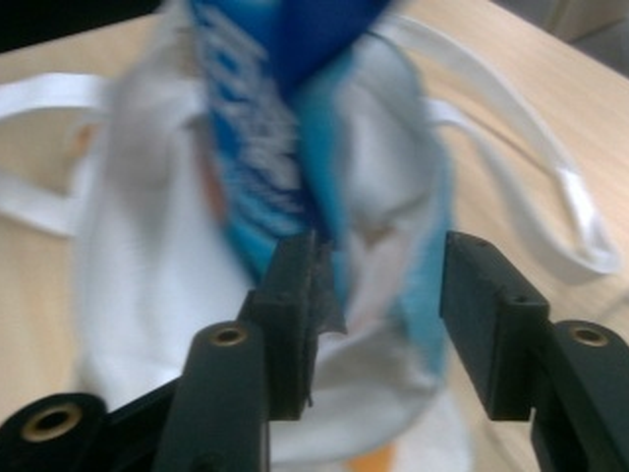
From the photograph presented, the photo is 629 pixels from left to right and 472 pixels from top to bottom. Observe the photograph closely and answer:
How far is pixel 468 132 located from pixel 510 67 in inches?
4.73

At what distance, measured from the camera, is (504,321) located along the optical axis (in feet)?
0.23

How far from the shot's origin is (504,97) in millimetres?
394

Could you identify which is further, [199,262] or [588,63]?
[588,63]

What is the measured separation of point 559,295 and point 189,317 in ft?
0.76

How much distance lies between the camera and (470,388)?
235 millimetres

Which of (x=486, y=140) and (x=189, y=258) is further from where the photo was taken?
(x=486, y=140)

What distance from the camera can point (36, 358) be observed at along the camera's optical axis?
0.25 meters

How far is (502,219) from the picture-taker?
30.9 cm

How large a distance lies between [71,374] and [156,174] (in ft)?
0.41

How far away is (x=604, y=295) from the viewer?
0.27 m

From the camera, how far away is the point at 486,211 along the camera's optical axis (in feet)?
1.03

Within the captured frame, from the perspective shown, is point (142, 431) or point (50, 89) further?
point (50, 89)

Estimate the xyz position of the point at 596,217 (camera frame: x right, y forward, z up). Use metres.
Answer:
(0.212, 0.307, 0.014)

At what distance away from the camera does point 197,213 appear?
0.24 m

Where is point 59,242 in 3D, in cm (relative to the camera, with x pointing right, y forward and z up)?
(-16.9, 29.3, -0.5)

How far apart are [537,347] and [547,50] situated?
19.05 inches
